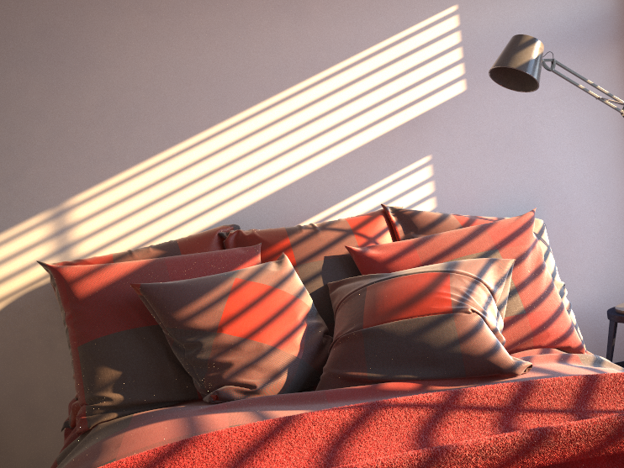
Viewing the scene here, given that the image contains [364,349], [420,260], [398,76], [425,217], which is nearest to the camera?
[364,349]

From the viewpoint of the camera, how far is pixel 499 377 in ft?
7.03

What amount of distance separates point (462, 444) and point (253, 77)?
2209 millimetres

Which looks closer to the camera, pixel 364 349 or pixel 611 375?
pixel 611 375

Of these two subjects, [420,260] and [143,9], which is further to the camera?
[143,9]

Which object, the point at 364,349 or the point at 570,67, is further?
the point at 570,67

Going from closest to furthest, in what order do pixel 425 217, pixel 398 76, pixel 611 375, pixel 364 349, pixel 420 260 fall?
pixel 611 375, pixel 364 349, pixel 420 260, pixel 425 217, pixel 398 76

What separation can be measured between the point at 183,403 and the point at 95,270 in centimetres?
56

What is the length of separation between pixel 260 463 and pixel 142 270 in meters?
1.25

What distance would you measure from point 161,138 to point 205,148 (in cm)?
18

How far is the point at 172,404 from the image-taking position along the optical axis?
7.70ft

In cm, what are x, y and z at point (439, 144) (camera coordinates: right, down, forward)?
(56, -39, 327)

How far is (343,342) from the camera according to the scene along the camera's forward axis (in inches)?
89.6

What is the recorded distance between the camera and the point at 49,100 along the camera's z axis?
9.93 ft

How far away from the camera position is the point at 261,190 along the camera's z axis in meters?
3.16

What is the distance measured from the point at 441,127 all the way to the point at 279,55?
0.77 m

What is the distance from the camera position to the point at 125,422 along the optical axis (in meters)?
2.17

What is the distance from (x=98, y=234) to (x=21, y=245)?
30 centimetres

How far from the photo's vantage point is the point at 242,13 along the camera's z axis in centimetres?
313

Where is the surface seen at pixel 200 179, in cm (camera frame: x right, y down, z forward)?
(-46, -23, 312)

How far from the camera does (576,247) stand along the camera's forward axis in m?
3.38

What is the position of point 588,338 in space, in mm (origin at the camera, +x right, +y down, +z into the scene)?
(1279, 483, 3397)

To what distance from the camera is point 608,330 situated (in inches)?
134
